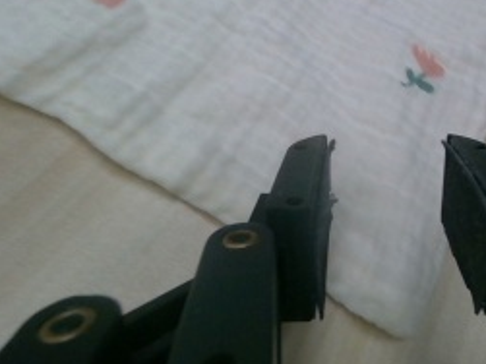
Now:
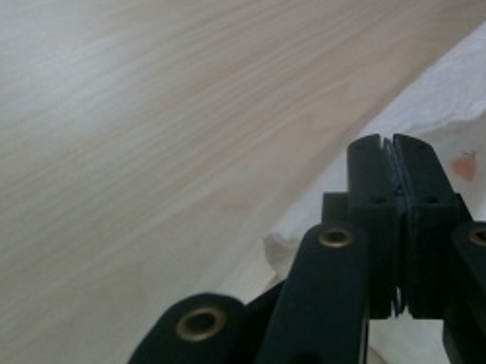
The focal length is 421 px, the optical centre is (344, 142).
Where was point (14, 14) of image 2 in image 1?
out of view
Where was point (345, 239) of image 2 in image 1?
on the gripper
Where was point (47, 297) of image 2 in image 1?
out of view
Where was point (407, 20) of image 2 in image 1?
out of view
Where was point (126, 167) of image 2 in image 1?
out of view
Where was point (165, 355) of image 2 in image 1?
on the gripper
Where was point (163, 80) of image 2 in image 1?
out of view
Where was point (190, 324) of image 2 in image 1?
on the gripper
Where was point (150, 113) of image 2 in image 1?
out of view
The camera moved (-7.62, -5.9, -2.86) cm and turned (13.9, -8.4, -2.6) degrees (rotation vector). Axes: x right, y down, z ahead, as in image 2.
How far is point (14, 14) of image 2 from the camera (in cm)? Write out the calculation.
Same point in image 1: out of view, so can't triangulate
Depth ≈ 27.0 cm
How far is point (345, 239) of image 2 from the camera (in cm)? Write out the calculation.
Same point in image 1: it moves with the camera, so can't triangulate
Depth ≈ 7.3 cm
